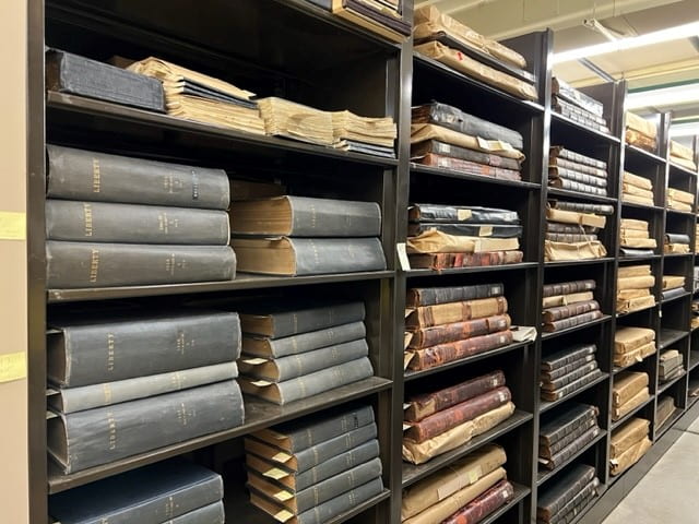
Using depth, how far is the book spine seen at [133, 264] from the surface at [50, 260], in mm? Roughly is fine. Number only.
132
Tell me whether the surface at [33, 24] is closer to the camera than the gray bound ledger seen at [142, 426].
yes
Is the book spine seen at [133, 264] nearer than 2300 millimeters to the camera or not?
yes
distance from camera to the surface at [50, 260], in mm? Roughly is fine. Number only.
1043
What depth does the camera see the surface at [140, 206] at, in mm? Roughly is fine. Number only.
1163
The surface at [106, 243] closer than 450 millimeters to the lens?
no
